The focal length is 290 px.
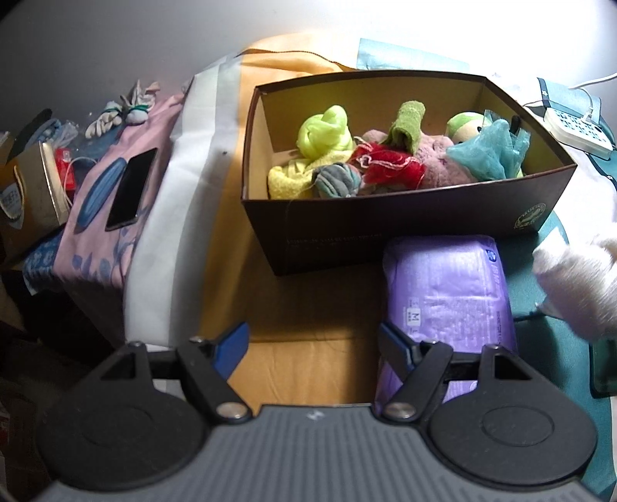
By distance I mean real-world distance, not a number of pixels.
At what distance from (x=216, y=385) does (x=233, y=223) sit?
11.67 inches

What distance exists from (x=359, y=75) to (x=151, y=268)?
344 mm

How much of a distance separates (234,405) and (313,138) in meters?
0.303

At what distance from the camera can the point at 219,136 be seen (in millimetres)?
399

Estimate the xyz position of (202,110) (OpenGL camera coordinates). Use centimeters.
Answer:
(-19.4, 24.5, -40.8)

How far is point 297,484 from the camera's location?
3.9 centimetres

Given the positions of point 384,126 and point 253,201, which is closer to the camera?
point 253,201

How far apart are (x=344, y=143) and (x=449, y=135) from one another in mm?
137

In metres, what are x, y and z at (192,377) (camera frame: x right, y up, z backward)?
(-0.036, -0.034, -0.071)

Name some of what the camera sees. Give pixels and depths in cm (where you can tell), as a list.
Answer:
- purple soft pack (447, 294): 19.3 cm
- teal net (489, 153)
- dark brown box (386, 236): 22.6 cm
- pink plush (440, 162): 25.8 cm
- paper bag (35, 193)
- red cloth (386, 164): 26.5 cm

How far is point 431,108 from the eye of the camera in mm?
349

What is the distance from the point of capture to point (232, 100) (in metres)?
0.421

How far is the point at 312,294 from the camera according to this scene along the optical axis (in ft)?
0.901

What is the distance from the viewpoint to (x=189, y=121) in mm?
405

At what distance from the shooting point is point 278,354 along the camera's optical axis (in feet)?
0.806

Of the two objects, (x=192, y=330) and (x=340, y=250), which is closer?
(x=340, y=250)

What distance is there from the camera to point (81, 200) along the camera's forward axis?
1.342ft

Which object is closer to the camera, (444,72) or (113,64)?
(444,72)
